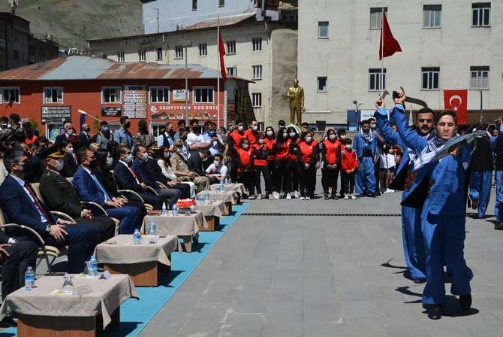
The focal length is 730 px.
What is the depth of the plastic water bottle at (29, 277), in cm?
628.1
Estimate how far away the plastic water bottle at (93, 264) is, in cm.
681.2
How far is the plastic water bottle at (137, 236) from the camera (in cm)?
883.6
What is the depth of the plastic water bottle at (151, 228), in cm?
996.1
